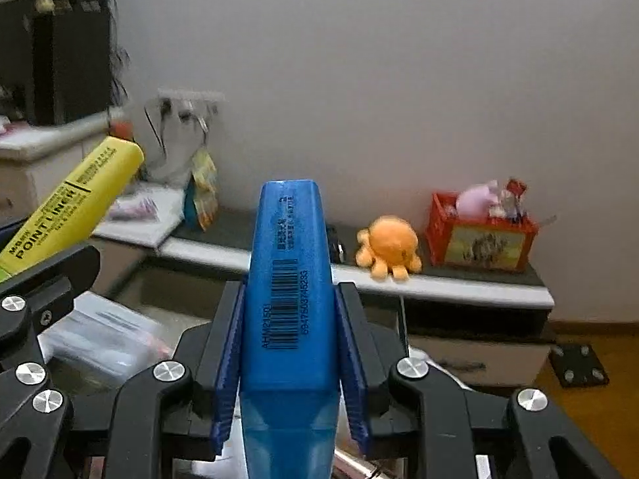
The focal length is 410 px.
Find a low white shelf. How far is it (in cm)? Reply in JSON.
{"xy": [426, 276], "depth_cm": 108.7}
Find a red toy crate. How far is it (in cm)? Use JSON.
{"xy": [482, 233], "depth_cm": 110.1}
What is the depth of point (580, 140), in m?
1.15
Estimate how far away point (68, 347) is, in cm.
25.2
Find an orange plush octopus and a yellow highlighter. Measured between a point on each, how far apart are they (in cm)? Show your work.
Orange plush octopus: at (388, 246), depth ≈ 107.2 cm
Yellow highlighter: at (68, 210), depth ≈ 14.2 cm
Difference in the image plane ≈ 38.9 cm
Depth difference = 107.2 − 14.2 = 93.0 cm
Straight-line distance = √(difference in the image plane² + depth difference²) = √(38.9² + 93.0²) = 100.8 cm
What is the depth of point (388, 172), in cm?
130.5
